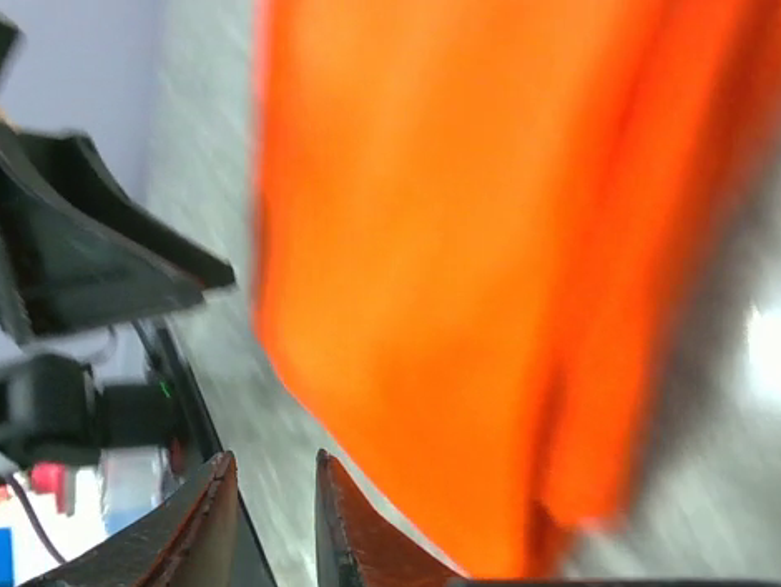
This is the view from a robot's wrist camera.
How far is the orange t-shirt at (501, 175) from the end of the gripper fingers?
3.9 in away.
